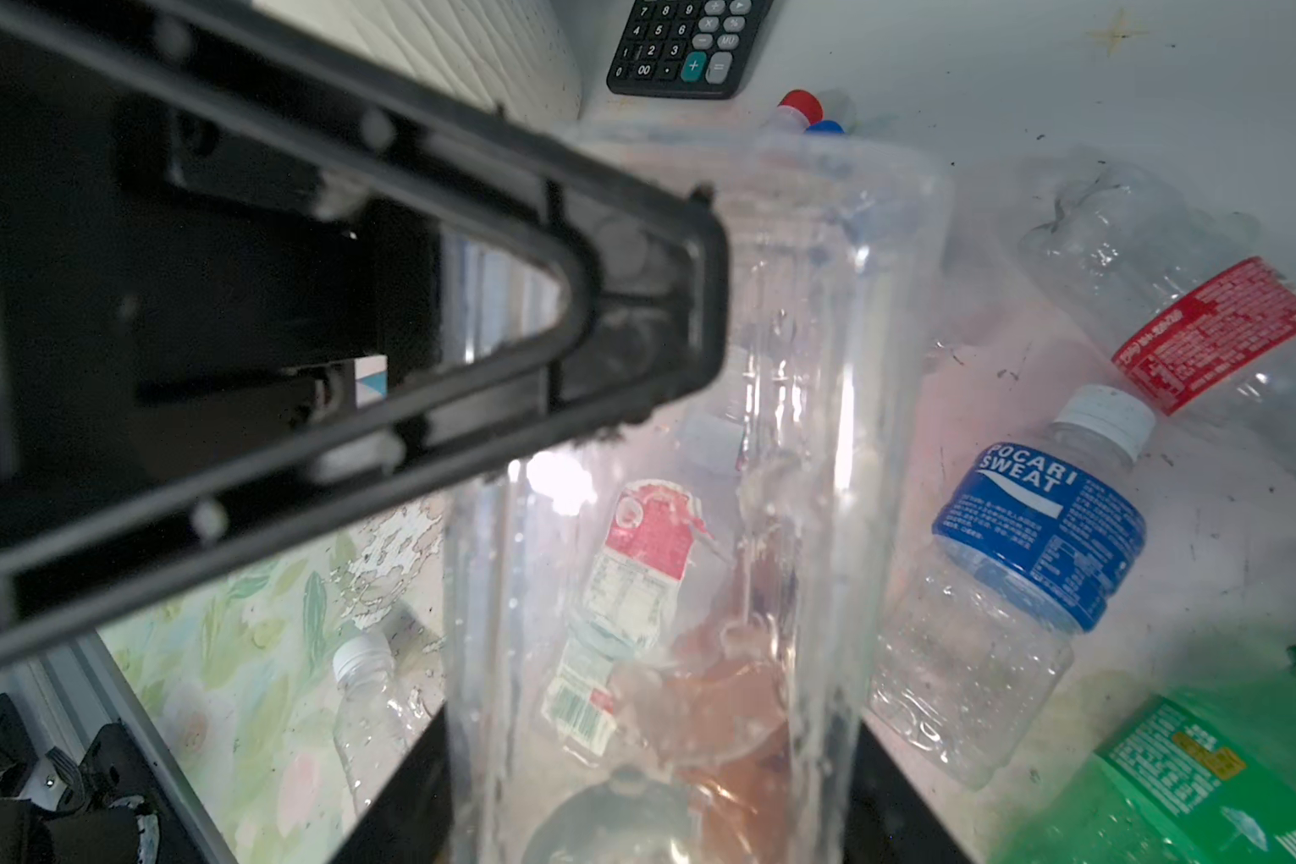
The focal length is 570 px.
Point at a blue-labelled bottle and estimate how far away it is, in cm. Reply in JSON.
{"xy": [1023, 565], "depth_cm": 21.7}
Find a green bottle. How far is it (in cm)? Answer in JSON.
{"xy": [1238, 773], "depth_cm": 18.3}
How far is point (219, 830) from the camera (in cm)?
39.2
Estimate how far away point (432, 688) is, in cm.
36.5
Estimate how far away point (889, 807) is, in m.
0.066
